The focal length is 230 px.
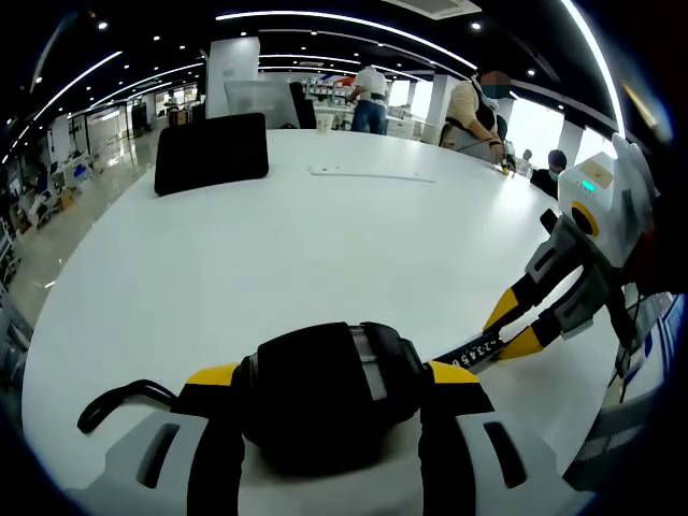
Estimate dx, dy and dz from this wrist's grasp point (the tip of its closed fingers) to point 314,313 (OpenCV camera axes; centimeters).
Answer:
(-2.5, -1.4, 7.3)

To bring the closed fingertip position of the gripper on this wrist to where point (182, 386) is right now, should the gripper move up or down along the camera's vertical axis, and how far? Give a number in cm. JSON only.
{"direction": "down", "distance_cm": 3.2}

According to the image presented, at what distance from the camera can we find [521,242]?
14.07 inches

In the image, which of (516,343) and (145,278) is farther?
(145,278)

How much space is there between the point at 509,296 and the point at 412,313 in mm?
95

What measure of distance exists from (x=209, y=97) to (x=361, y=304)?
516.5cm

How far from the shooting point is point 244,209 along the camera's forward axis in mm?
304

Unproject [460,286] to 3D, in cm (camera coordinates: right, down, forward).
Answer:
(14.0, 2.9, 23.5)

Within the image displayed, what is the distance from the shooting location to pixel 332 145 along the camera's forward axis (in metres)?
0.662

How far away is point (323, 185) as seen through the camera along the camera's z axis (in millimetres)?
394

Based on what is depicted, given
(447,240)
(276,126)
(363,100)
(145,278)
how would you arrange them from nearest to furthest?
(145,278) < (447,240) < (276,126) < (363,100)

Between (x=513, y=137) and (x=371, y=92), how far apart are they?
4.155 metres

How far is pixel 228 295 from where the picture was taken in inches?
7.43

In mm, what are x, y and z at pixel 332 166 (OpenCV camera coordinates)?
(-16, -218, 488)

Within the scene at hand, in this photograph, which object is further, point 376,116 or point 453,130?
point 376,116

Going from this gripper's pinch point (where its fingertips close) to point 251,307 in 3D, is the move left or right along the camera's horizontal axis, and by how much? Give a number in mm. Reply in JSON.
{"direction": "left", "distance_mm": 80}

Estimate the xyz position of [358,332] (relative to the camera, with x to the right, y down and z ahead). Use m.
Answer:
(0.007, 0.026, 0.081)

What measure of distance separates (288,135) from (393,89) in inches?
250.38

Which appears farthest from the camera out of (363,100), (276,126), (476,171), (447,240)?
(363,100)

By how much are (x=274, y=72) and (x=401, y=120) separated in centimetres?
417.6

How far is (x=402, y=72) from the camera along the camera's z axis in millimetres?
4618

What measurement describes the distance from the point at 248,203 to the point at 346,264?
0.187m

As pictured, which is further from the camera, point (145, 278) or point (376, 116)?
point (376, 116)

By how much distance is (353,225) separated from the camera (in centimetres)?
30.2

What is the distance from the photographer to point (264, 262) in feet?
0.746

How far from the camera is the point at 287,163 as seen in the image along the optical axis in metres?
0.474

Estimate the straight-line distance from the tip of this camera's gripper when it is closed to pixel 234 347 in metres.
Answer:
0.092
